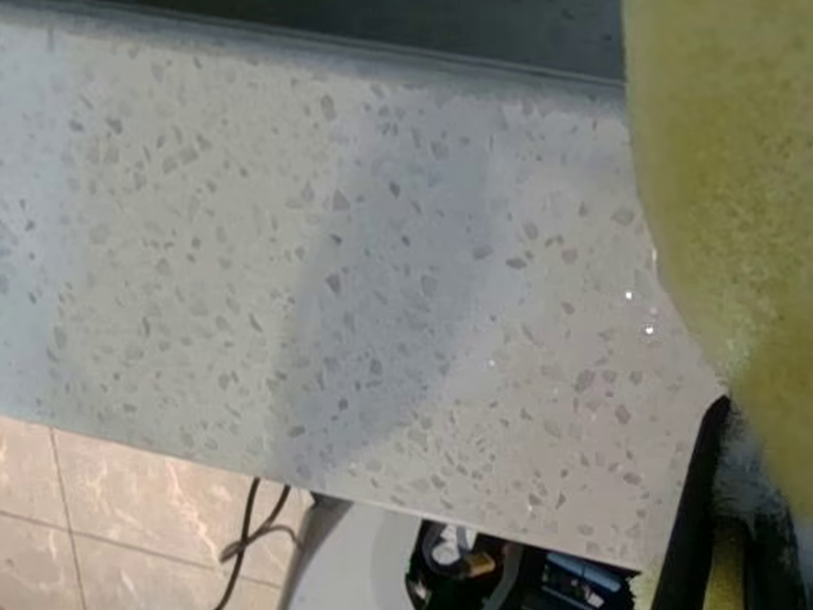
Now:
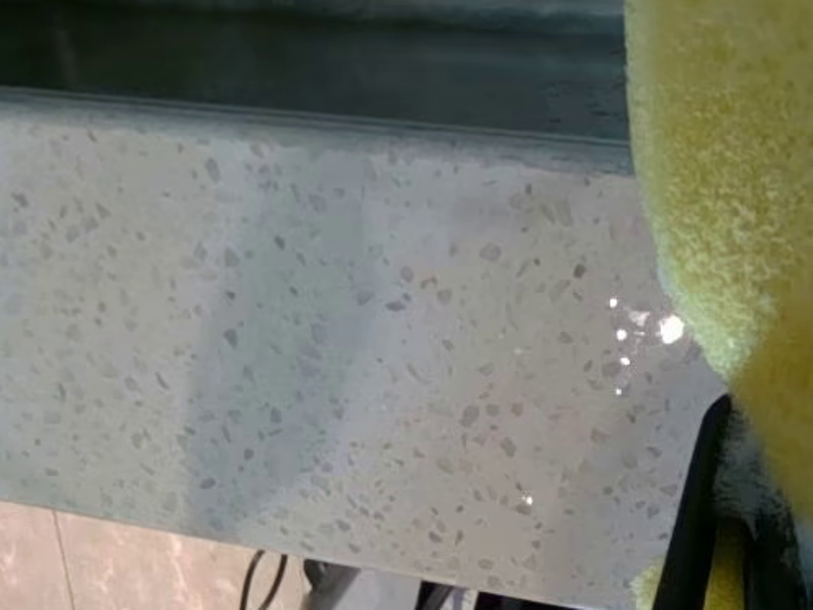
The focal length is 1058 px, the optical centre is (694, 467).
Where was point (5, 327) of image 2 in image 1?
[90, 257]
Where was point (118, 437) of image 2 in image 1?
[204, 377]
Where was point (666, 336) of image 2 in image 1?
hidden
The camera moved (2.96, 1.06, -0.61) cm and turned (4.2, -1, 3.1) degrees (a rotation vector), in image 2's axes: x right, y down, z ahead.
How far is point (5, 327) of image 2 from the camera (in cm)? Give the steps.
In image 1: (90, 257)
Lens distortion: too large to triangulate
Estimated depth ≈ 25.3 cm
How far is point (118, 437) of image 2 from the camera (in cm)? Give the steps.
In image 1: (204, 377)
Lens distortion: small
Corrected for the turn = (204, 377) rotated by (-4.2, 1, -3.1) degrees = (225, 481)
Parallax in x = 225 - 118 = 107 px
Pixels from centre = 225 - 694 = -469 px
Depth = (focal length × move right - pixels from centre × move ahead) / parallax = (1058 × 2.96 - (-469) × (-0.61)) / 107 = (3131.68 - 286.09) / 107 = 2845.59 / 107 = 26.6 cm
